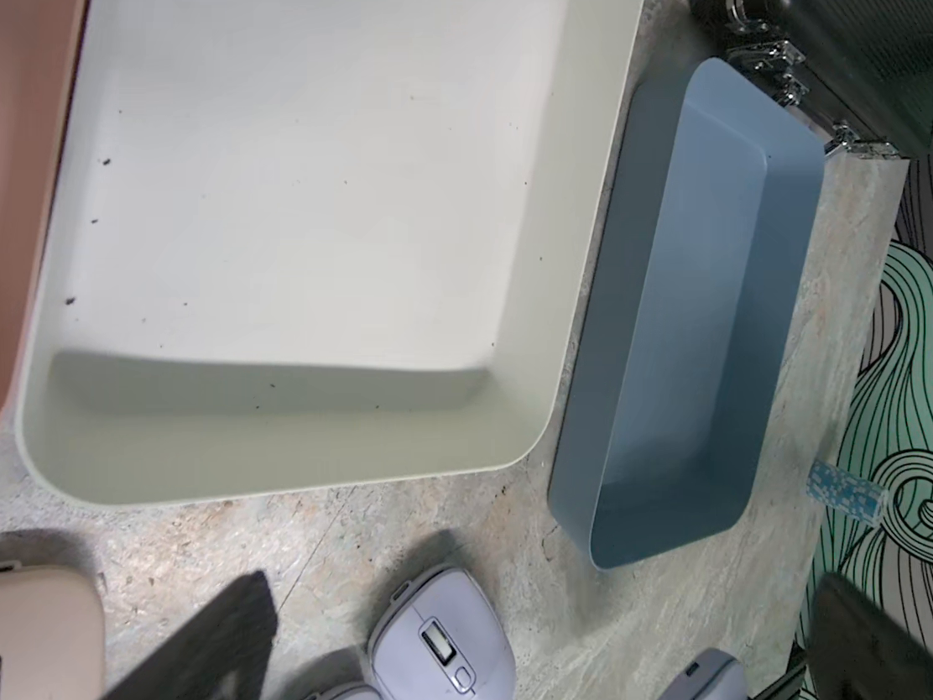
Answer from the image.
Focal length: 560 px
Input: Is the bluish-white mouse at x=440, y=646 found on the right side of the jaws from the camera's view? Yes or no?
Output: No
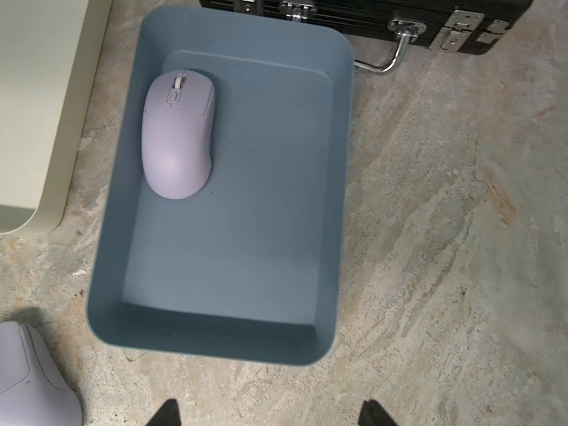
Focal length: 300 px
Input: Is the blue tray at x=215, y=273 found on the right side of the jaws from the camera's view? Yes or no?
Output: No
